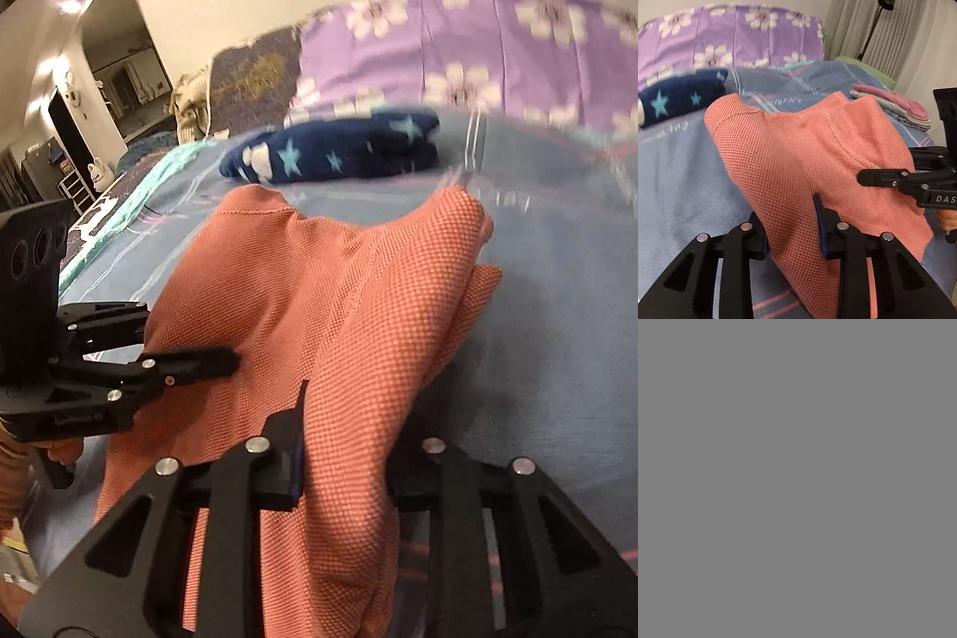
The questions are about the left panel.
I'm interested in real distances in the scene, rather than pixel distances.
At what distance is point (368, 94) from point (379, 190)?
28.68 inches

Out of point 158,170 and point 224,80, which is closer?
point 158,170

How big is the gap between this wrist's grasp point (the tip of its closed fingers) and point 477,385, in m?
0.069

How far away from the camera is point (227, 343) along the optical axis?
0.526 ft

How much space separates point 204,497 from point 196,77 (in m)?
1.652

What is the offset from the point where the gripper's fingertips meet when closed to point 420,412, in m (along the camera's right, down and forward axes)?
(0.038, 0.014, 0.008)

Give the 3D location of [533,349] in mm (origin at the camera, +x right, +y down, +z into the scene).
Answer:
(117, 18, 133)

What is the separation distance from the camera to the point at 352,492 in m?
0.071

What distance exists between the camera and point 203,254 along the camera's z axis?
0.165m

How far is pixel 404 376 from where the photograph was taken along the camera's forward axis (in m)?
0.078

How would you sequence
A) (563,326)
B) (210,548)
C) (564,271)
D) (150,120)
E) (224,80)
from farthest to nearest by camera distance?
(150,120) → (224,80) → (564,271) → (563,326) → (210,548)

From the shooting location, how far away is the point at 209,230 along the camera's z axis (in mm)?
173

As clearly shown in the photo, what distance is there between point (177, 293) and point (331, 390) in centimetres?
11.4

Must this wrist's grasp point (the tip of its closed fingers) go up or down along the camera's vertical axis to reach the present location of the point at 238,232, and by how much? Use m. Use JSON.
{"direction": "up", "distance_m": 0.085}

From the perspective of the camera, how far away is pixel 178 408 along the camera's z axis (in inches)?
5.78

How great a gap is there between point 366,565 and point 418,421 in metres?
0.081

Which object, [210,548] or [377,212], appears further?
[377,212]

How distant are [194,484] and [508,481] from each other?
0.276 ft

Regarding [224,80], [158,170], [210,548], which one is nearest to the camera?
[210,548]

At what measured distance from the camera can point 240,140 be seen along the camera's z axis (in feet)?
2.393

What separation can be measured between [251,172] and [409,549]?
554 millimetres

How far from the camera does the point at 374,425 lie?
7.4 cm

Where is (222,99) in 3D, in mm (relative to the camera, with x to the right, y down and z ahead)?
(-449, -958, 1014)

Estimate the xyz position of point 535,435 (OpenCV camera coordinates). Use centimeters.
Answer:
(10.2, 5.7, 10.8)

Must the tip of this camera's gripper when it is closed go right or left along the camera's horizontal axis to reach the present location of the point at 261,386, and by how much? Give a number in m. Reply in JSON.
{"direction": "left", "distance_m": 0.041}

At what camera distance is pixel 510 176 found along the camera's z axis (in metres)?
0.369

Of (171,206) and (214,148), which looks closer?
(171,206)
